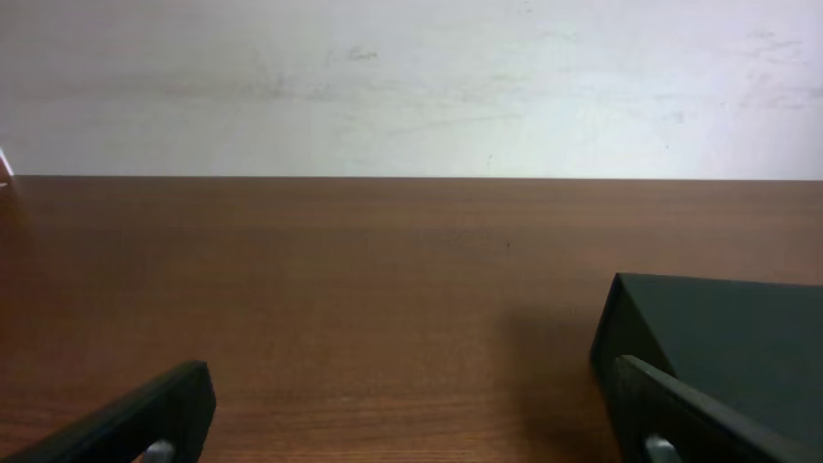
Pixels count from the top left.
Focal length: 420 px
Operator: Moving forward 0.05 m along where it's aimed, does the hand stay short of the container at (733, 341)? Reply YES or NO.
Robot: YES
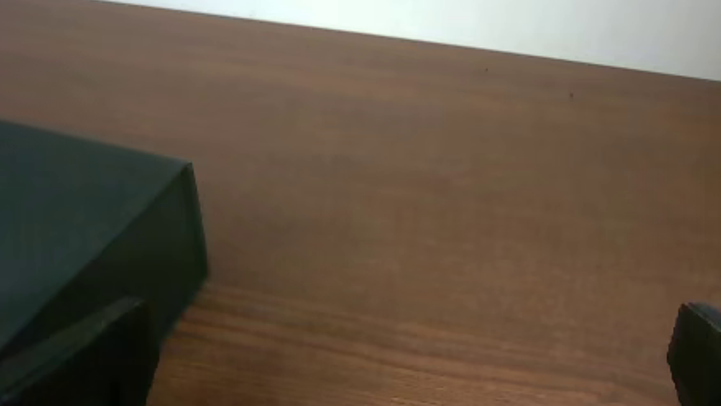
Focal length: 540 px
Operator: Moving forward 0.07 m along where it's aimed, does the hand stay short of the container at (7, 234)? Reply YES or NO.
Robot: YES
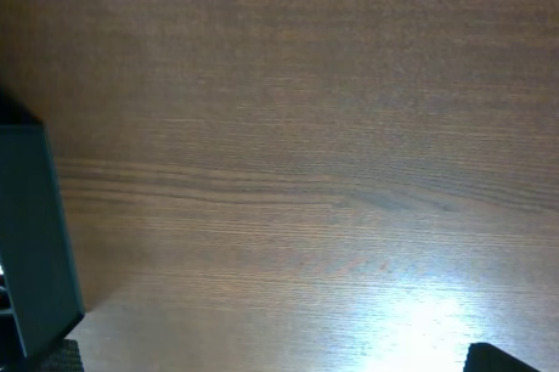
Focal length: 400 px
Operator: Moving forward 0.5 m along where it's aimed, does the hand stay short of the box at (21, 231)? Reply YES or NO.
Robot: NO
